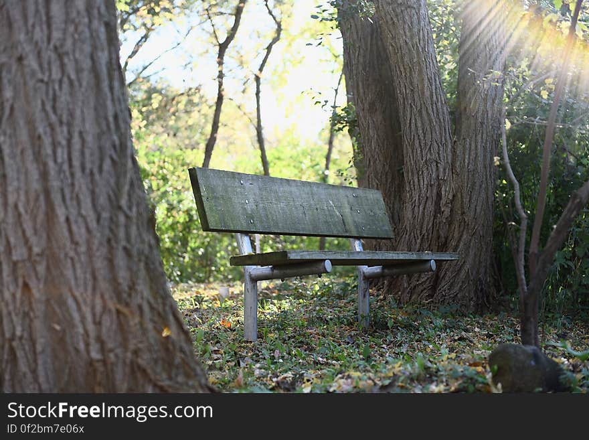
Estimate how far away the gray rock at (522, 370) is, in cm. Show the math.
Edge pixels: (489, 367), (561, 368)
Physical size ≈ 30.8 cm
Size in pixels = √((561 − 489)² + (368 − 367)²) = 72 px
Focal length ≈ 630 px
Distance from the camera = focal length × physical size ÷ size in pixels = 630 × 30.8 ÷ 72 = 269.5 cm
